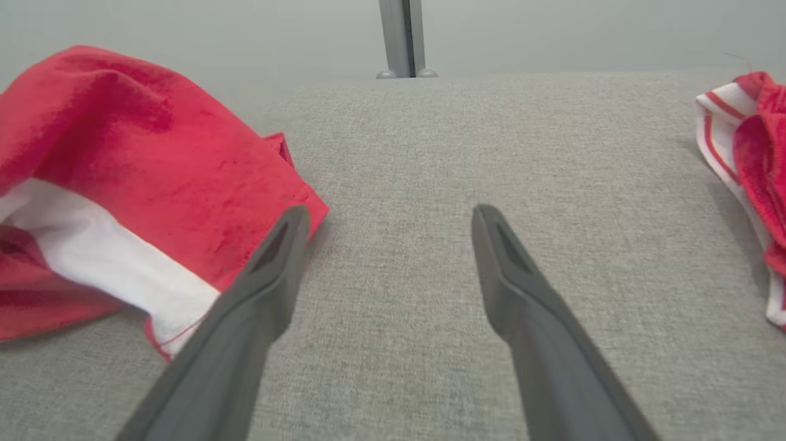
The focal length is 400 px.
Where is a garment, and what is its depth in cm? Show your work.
Location: (72, 179)
Endpoints: (90, 319), (97, 49)
Apparent size = √((97 − 90)² + (319 − 49)²) = 270 px
True size ≈ 12.0 cm
Distance = focal length × true size / apparent size = 400 × 12.0 / 270 = 17.8 cm
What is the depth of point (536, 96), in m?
0.305
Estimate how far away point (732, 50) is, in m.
0.548
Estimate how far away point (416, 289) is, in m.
0.168
